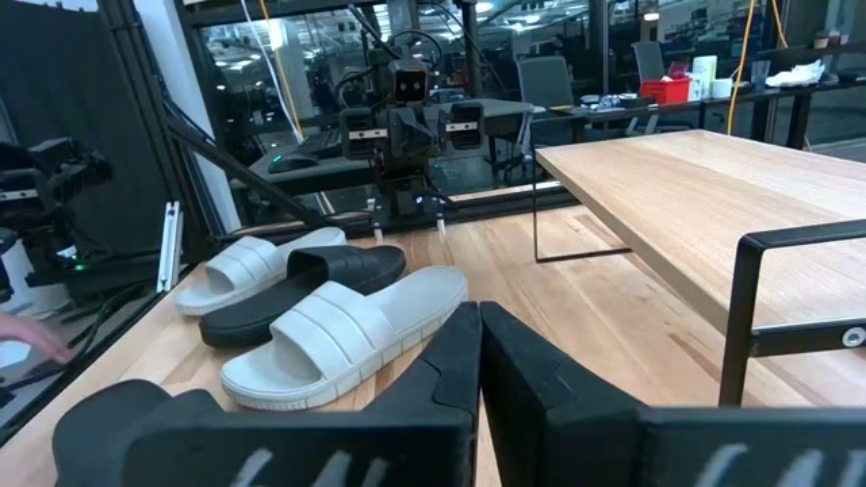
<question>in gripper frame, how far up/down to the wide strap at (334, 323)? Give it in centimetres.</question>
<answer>14 centimetres down</answer>
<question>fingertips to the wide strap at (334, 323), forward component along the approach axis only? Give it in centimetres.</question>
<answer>23 centimetres</answer>
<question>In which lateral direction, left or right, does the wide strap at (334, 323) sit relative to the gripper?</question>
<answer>left</answer>
